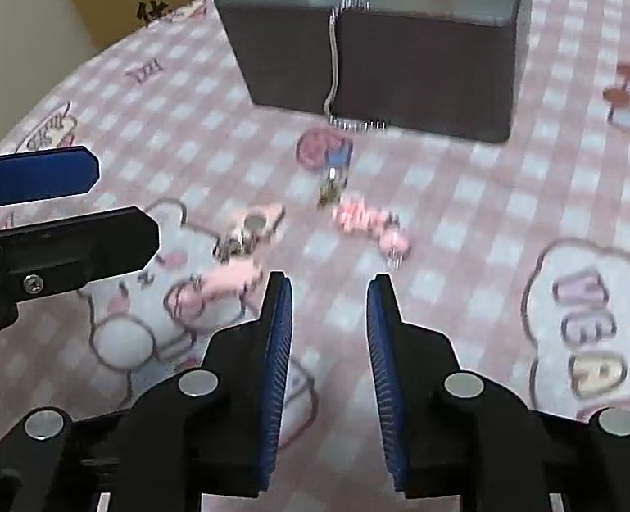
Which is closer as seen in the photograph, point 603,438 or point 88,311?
point 603,438

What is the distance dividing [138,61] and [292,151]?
0.161 m

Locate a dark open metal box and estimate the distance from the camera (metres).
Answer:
(393, 56), 0.201 metres

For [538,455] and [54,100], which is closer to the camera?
[538,455]

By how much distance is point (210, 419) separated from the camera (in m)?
0.077

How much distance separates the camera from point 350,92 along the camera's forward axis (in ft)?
0.755

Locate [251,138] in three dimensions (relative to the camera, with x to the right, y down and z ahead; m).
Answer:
(-0.033, -0.060, 0.256)

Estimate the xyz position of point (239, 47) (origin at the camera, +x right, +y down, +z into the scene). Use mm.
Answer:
(-38, -102, 235)

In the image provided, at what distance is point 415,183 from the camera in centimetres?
21.8

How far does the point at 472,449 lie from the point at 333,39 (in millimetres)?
179

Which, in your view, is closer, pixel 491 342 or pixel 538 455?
pixel 538 455

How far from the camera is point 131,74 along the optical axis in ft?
1.029

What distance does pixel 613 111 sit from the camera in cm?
21.5

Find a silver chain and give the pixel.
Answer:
[333,42]

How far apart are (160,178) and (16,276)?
158mm

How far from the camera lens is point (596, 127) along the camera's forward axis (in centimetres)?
21.2

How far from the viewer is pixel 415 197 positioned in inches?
8.44

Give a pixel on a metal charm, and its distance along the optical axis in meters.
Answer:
(369, 222), 0.212 meters

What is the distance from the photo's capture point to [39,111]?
12.47 inches

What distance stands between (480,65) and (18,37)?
994 millimetres
